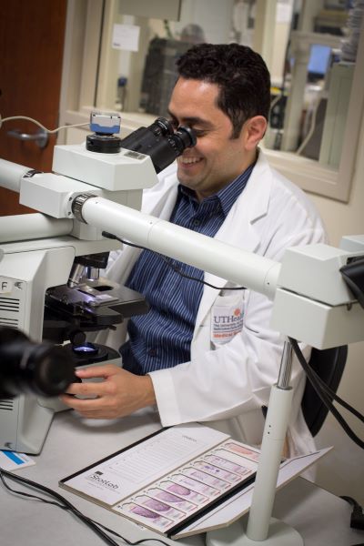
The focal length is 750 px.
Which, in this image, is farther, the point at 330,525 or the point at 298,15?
the point at 298,15

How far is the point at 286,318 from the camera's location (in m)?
0.95

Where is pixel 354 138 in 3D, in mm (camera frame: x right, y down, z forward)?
(564, -439, 2465)

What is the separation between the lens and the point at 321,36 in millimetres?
3000

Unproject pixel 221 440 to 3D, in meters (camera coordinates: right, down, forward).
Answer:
(0.08, 0.33, 1.46)

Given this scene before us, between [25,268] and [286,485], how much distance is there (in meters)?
0.60

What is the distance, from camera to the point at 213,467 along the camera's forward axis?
136 cm

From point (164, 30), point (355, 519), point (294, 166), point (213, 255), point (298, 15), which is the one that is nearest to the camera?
point (213, 255)

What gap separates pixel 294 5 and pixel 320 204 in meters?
1.96

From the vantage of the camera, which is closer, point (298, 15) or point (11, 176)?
point (11, 176)

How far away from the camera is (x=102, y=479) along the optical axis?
51.1 inches

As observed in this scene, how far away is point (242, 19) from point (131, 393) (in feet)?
8.03

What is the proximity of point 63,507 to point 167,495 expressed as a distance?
0.57 feet

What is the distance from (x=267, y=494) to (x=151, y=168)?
0.62 meters

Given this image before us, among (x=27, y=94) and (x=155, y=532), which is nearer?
(x=155, y=532)

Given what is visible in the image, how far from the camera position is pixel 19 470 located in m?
1.31

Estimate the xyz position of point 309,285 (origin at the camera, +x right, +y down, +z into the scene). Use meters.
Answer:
(0.16, 0.02, 0.93)

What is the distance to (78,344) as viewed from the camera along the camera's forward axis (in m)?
1.50

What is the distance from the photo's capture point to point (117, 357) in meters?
1.60

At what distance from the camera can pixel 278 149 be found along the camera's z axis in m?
2.98

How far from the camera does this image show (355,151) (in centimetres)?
247

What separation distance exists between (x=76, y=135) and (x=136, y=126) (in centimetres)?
28

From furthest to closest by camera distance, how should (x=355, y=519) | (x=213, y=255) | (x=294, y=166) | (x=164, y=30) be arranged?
(x=164, y=30) → (x=294, y=166) → (x=355, y=519) → (x=213, y=255)
